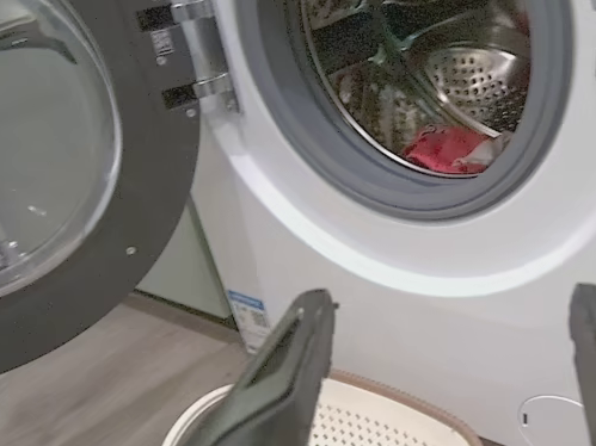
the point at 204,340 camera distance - 1.023 m
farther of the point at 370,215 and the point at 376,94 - the point at 376,94
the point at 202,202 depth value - 0.772 m
